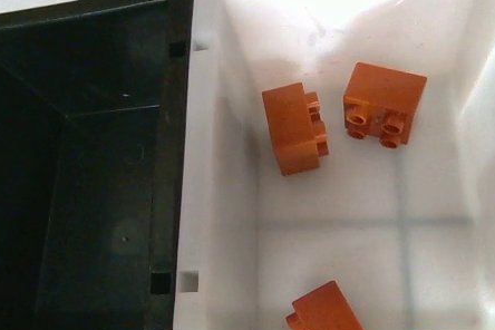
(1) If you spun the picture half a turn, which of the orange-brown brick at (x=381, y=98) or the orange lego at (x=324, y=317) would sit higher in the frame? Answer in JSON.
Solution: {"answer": "the orange lego"}
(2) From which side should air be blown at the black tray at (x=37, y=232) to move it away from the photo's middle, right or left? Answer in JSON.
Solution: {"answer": "right"}
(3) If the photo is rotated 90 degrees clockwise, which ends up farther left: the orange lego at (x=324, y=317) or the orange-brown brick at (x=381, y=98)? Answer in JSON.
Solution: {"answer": "the orange lego"}
